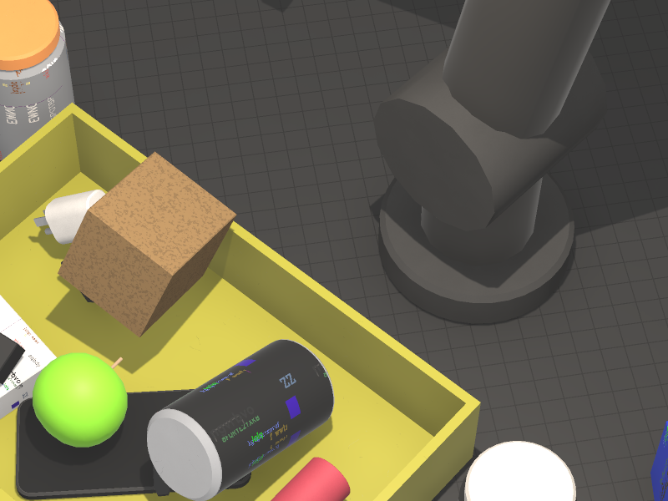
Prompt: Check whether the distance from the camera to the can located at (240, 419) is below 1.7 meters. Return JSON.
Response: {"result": true}

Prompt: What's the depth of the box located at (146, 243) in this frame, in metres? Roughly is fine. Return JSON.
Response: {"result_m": 1.4}

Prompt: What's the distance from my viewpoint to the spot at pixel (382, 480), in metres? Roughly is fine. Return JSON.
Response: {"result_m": 1.4}

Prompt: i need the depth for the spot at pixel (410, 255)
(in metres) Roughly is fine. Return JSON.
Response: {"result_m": 1.5}

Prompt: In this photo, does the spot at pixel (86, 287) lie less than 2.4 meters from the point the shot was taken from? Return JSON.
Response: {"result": true}

